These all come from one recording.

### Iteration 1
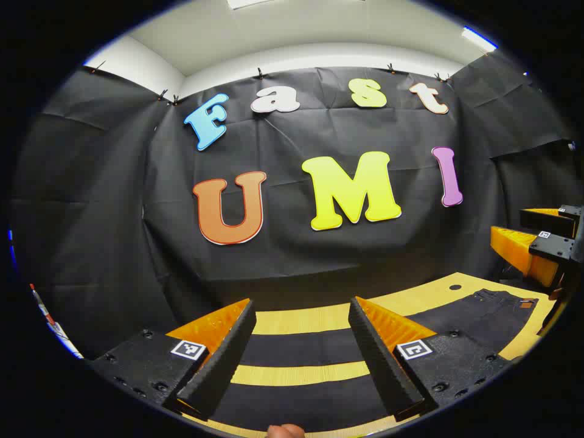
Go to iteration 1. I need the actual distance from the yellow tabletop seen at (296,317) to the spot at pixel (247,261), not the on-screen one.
around 11.2 inches


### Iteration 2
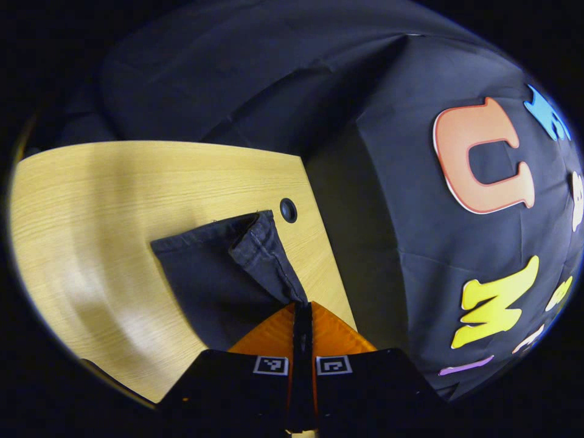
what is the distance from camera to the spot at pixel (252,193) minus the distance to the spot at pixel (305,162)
around -6.4 inches


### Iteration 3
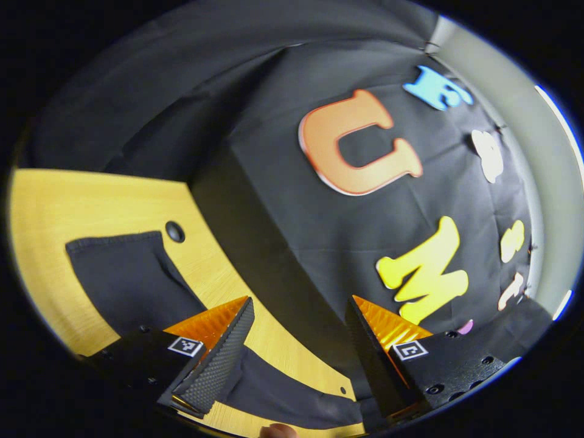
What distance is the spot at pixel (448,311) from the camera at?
around 16.8 inches

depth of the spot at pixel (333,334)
around 18.4 inches

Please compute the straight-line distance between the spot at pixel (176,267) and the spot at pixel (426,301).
around 25.6 inches

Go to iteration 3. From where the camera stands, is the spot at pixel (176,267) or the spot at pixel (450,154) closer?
the spot at pixel (176,267)

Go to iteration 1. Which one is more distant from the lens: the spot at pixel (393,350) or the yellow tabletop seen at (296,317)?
the yellow tabletop seen at (296,317)

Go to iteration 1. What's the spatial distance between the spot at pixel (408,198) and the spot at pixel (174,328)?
around 44.8 inches

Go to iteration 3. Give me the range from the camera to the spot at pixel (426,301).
around 17.0 inches

